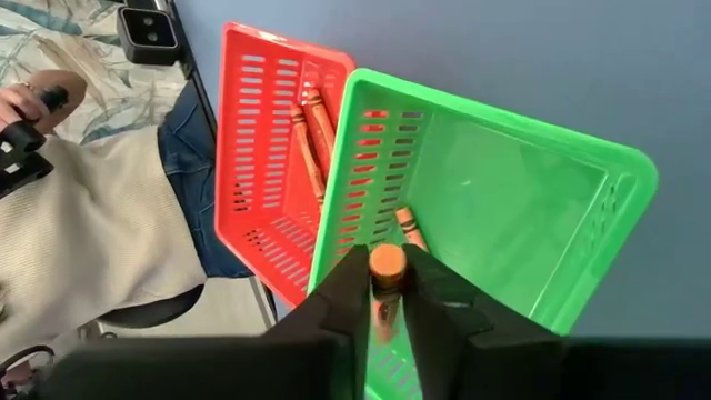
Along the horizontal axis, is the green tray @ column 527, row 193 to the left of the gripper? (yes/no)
no
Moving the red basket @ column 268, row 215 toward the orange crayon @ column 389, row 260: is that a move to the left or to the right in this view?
right
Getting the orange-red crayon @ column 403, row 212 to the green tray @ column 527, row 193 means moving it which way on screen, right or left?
right
